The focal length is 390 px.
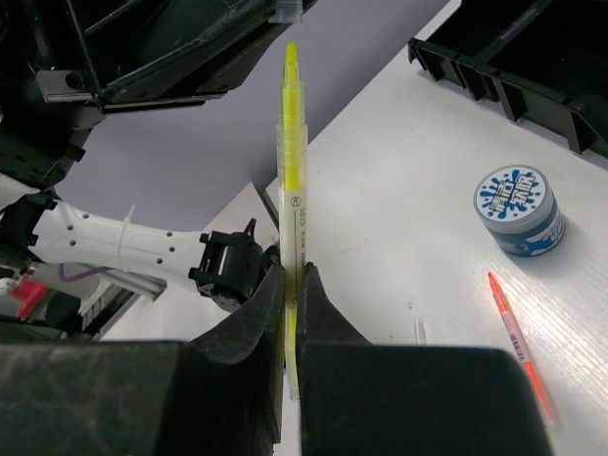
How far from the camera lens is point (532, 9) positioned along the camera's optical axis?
0.415 metres

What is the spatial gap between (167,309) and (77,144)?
535mm

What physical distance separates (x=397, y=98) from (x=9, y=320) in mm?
1924

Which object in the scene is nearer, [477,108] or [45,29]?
[45,29]

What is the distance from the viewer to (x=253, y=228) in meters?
0.616

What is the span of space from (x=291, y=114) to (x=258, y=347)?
0.228 feet

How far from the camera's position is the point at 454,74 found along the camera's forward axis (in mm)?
510

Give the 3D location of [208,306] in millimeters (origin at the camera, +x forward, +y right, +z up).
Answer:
(667, -166, -136)

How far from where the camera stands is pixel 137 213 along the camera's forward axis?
725 millimetres

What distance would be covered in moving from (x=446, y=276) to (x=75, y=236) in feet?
1.383

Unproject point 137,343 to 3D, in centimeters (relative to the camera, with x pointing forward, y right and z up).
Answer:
(3.5, -1.5, -1.0)

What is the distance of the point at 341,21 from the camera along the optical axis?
0.655 m

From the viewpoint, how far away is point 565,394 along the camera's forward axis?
0.304m

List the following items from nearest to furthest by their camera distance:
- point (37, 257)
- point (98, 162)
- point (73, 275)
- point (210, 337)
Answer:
point (210, 337) < point (37, 257) < point (98, 162) < point (73, 275)

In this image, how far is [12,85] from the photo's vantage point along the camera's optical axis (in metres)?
0.227

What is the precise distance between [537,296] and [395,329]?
0.148m

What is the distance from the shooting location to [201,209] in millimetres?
764

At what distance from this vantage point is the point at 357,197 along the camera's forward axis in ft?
1.864

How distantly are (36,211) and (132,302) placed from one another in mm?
474

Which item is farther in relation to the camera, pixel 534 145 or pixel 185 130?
pixel 185 130

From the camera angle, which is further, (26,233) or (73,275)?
(73,275)

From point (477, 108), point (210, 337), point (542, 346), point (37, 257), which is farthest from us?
point (477, 108)

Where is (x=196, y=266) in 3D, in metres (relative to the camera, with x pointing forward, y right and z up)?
(0.454, -0.127, -0.045)
